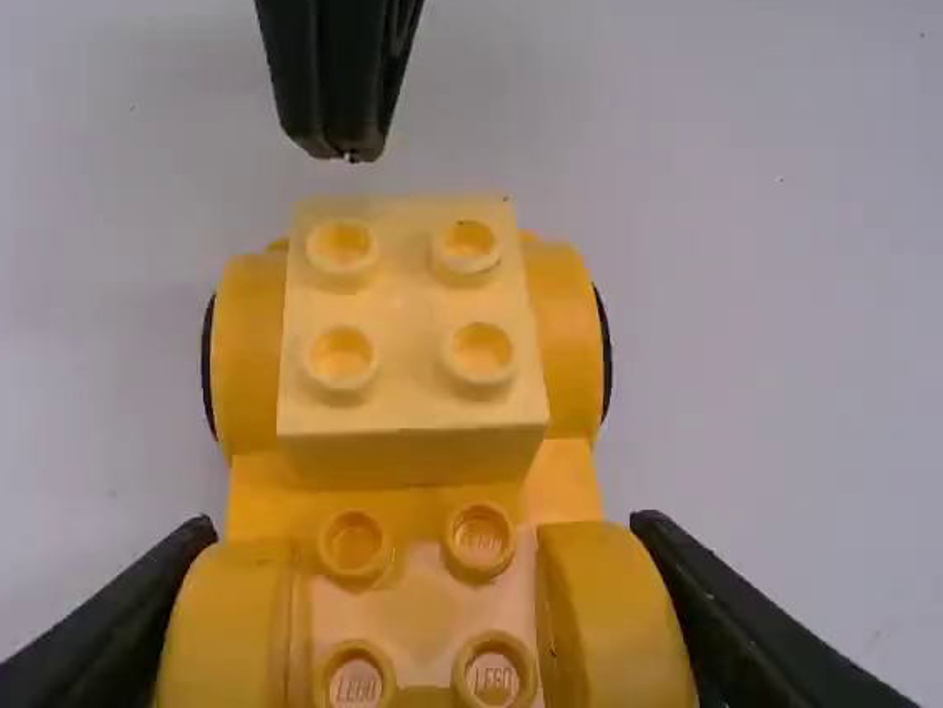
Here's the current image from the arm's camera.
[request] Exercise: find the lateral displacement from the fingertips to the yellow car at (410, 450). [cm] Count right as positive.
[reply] -0.2
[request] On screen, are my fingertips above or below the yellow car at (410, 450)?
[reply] below
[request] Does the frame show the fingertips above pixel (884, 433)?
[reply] no
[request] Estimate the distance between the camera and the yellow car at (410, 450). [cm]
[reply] 8.0
